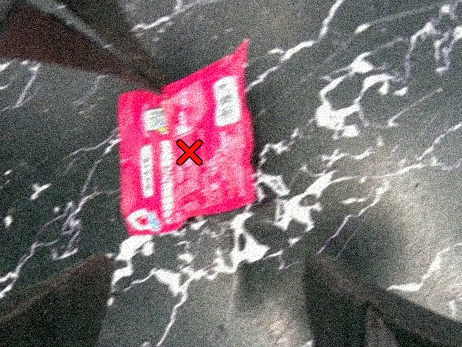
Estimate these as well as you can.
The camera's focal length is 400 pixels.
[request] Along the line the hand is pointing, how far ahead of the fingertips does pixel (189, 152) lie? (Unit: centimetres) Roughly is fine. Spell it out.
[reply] seven centimetres
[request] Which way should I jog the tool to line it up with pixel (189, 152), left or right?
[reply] left
